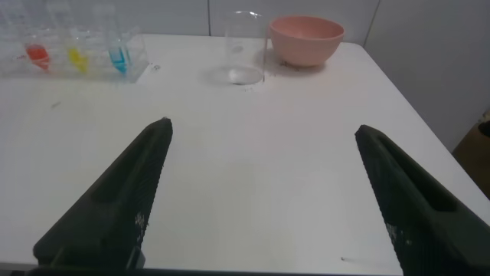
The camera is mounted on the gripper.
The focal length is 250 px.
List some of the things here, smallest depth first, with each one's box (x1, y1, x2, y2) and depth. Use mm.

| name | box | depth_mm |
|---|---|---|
| test tube | [93, 2, 131, 74] | 386 |
| test tube | [47, 0, 88, 74] | 389 |
| test tube | [0, 0, 50, 72] | 391 |
| pink bowl | [270, 16, 345, 67] | 441 |
| clear glass beaker | [225, 11, 267, 85] | 444 |
| clear test tube rack | [0, 25, 149, 82] | 500 |

